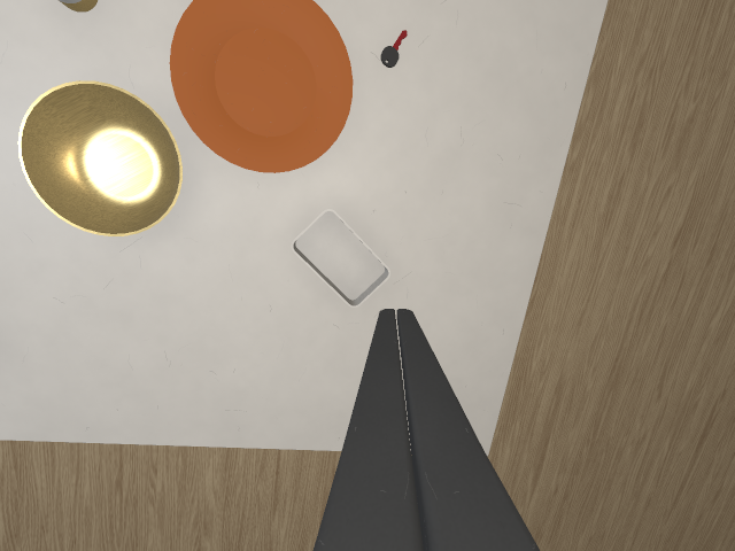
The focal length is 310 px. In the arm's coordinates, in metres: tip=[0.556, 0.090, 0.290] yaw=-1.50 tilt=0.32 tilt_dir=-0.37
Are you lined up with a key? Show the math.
Key: pixel (393, 52)
Going straight down, the gripper lands at: (348, 240)
Gap right in the image ≈ 0.060 m
Gap up in the image ≈ 0.234 m
Image right, in the arm's axes = (cos(yaw), sin(yaw)) = (cos(-1.50), sin(-1.50)) = (0.071, -0.997)
Image up, in the arm's axes = (-sin(yaw), cos(yaw)) = (0.997, 0.071)
Move = gap right × image right + gap up × image up = 0.060 × (0.071, -0.997) + 0.234 × (0.997, 0.071) = (0.238, -0.043) m
Goal = tip + move = (0.556, 0.090) + (0.238, -0.043) = (0.794, 0.047) m
Length of the move = √(0.238² + (-0.043)²) = 0.242 m
Lined up (within 0.02 m)? 0.242 ≥ 0.02, so no
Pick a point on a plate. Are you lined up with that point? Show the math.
Plate: pixel (262, 80)
Going straight down, the gripper lands at: (348, 240)
Gap right in the image ≈ -0.100 m
Gap up in the image ≈ 0.195 m
Image right, in the arm's axes = (cos(yaw), sin(yaw)) = (cos(-1.50), sin(-1.50)) = (0.071, -0.997)
Image up, in the arm's axes = (-sin(yaw), cos(yaw)) = (0.997, 0.071)
Move = gap right × image right + gap up × image up = -0.100 × (0.071, -0.997) + 0.195 × (0.997, 0.071) = (0.187, 0.114) m
Goal = tip + move = (0.556, 0.090) + (0.187, 0.114) = (0.743, 0.204) m
Length of the move = √(0.187² + 0.114²) = 0.219 m
Lined up (within 0.02 m)? 0.219 ≥ 0.02, so no
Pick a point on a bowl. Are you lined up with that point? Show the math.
Bowl: pixel (100, 158)
Going straight down, the gripper lands at: (348, 240)
Gap right in the image ≈ -0.295 m
Gap up in the image ≈ 0.101 m
Image right, in the arm's axes = (cos(yaw), sin(yaw)) = (cos(-1.50), sin(-1.50)) = (0.071, -0.997)
Image up, in the arm's axes = (-sin(yaw), cos(yaw)) = (0.997, 0.071)
Move = gap right × image right + gap up × image up = -0.295 × (0.071, -0.997) + 0.101 × (0.997, 0.071) = (0.080, 0.301) m
Goal = tip + move = (0.556, 0.090) + (0.080, 0.301) = (0.636, 0.391) m
Length of the move = √(0.080² + 0.301²) = 0.311 m
Lined up (within 0.02 m)? 0.311 ≥ 0.02, so no
